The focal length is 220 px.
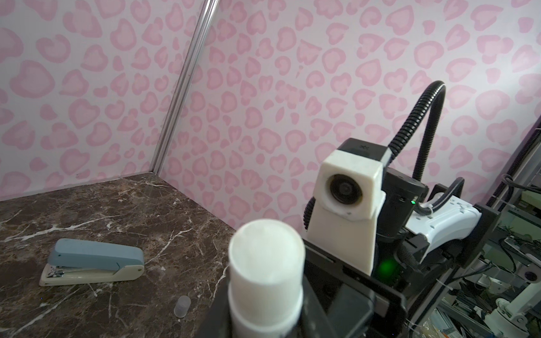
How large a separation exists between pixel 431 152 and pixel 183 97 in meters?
0.841

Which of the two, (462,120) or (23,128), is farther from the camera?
(462,120)

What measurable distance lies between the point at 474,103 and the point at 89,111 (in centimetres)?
103.7

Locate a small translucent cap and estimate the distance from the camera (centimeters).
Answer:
(182,305), 41.1 centimeters

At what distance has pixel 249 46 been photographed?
0.736 meters

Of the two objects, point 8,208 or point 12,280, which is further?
point 8,208

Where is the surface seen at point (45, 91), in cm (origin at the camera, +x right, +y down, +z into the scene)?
(-49.2, -15.9, 44.9)

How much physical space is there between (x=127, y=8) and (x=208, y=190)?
1.869 feet

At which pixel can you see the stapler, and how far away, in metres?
(94, 264), 0.377 metres

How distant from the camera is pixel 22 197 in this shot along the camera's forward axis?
1.522 feet

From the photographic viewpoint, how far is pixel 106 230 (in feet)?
1.638

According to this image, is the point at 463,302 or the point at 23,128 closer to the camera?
the point at 23,128

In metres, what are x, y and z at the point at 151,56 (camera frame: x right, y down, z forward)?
(-0.365, -0.323, 0.641)

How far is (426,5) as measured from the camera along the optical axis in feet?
1.985

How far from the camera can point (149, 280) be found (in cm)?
44.7

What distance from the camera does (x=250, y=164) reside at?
0.787m

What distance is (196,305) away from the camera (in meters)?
0.453

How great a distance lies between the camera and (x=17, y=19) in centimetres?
36.9

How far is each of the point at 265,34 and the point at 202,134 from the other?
40.2cm
